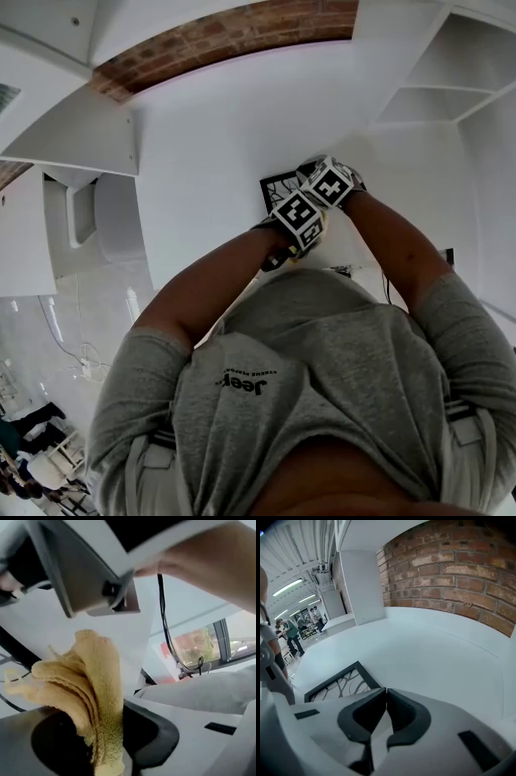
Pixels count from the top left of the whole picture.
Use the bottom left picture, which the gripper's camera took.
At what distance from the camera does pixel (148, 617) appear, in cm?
I'd estimate 34.1 centimeters.
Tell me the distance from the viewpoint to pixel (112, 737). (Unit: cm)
Close to 7.1 centimeters.
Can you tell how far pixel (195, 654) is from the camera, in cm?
Depth: 184.1 centimeters.
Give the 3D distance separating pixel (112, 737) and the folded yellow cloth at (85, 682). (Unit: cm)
5.0 centimeters
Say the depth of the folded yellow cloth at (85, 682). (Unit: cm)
7.1 centimeters from the camera.
